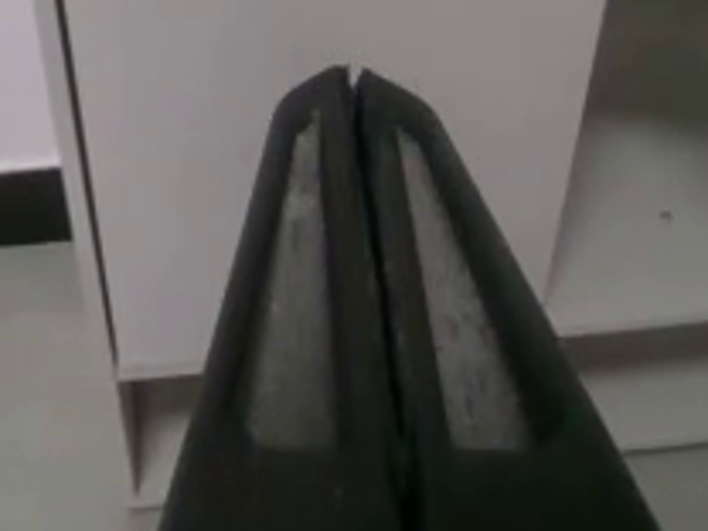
Input: How much farther off is the surface at 25,73 than the surface at 464,90?
[1] 5.0 inches [2] 10.5 inches
Output: 2
Input: Camera distance of the surface at 648,461?
[1] 31.1 inches [2] 18.2 inches
Output: 1
Input: Which object has the greater depth, the surface at 141,519 or the surface at 253,100?
[1] the surface at 141,519 [2] the surface at 253,100
Output: 1
Input: Along the viewing direction, how far away is the surface at 18,117?
[1] 17.5 inches [2] 32.2 inches [3] 108.3 inches [4] 59.0 inches
Output: 2
Input: For this image, determine the depth of the surface at 628,76.
[1] 62.2 inches [2] 33.2 inches
Output: 2
Input: I'm wondering how far the surface at 648,461 is from the surface at 25,73.
[1] 4.8 inches [2] 9.8 inches [3] 20.2 inches
Output: 3
